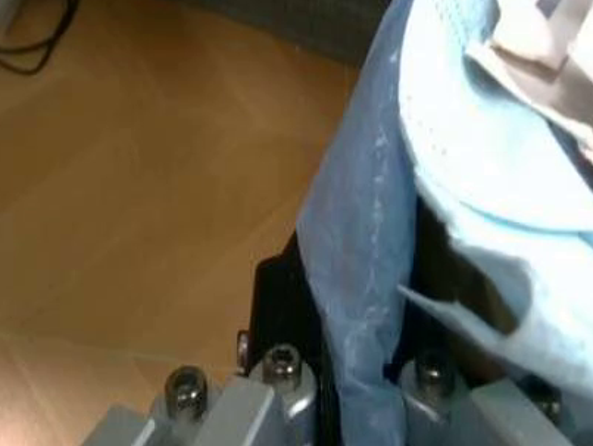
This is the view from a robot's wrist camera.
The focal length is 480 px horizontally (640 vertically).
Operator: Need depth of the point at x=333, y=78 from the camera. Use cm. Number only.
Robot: 114.2
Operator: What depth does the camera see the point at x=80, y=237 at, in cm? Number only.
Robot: 85.8
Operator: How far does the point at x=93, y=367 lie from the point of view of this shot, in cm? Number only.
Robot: 80.1
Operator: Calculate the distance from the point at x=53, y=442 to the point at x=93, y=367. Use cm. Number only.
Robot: 10.5
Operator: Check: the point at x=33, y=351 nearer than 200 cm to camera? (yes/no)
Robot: yes
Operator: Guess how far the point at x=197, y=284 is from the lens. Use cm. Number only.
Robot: 89.7
